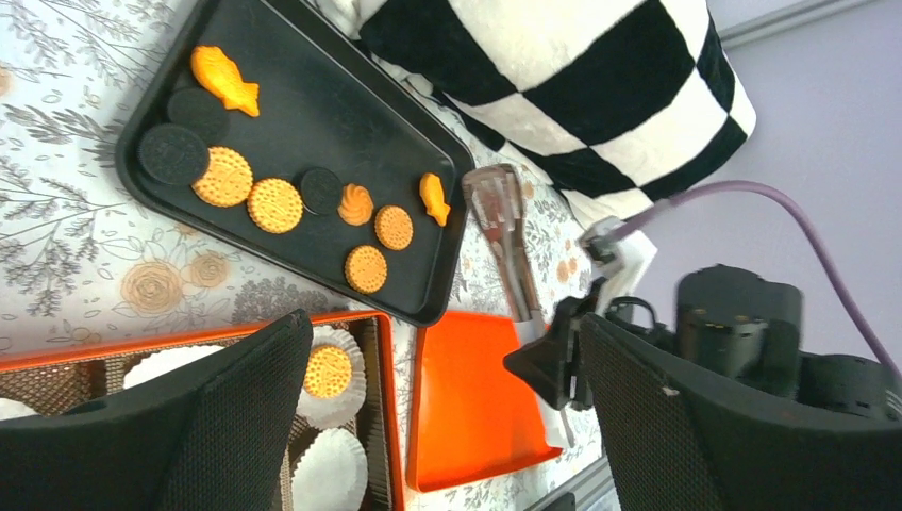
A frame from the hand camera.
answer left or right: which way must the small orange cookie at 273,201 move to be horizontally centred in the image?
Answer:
right
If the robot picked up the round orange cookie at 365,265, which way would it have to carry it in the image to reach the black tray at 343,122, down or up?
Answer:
up
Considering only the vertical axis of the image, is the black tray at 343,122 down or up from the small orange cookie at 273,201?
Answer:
up
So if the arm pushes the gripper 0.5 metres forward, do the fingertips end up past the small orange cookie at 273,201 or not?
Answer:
yep
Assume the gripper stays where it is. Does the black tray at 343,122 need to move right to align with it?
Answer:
yep
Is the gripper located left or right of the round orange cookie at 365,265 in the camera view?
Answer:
right
